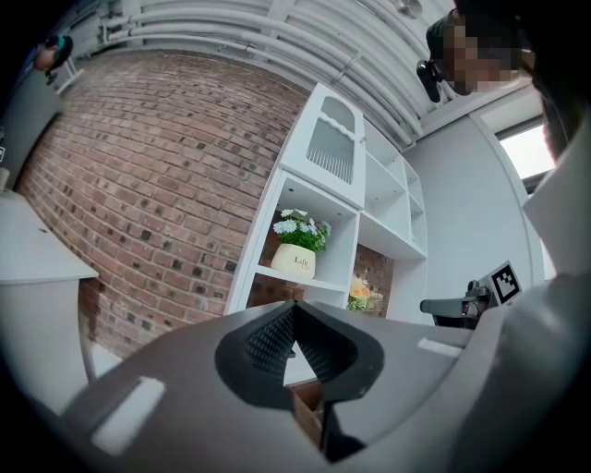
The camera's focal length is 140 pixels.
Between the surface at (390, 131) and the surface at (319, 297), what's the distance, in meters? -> 1.728 m.
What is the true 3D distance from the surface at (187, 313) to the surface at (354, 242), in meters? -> 0.672 m.
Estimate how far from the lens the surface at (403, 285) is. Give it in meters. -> 0.761 m.
